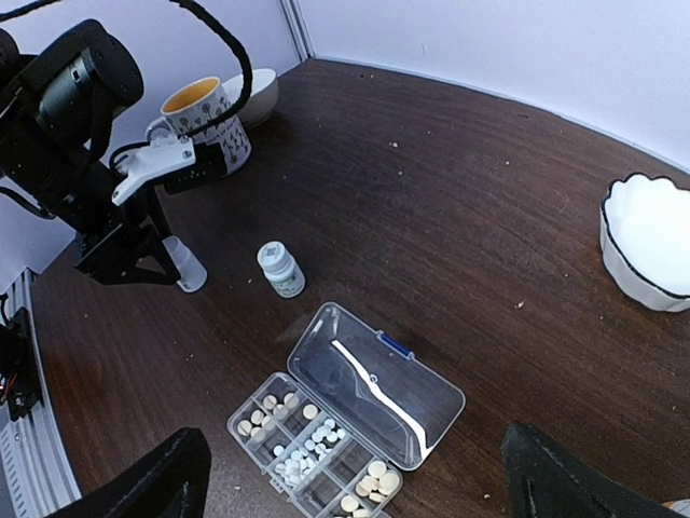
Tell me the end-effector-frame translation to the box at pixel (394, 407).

Right by 2.8 cm, then down by 10.4 cm, then forward by 11.3 cm

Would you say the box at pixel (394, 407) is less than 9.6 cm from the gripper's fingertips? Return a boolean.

False

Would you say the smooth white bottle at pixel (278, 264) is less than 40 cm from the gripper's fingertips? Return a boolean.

True

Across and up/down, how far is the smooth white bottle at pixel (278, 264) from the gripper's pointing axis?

Left by 6.1 cm, then down by 3.9 cm

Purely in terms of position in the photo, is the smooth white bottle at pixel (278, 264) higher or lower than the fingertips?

Higher

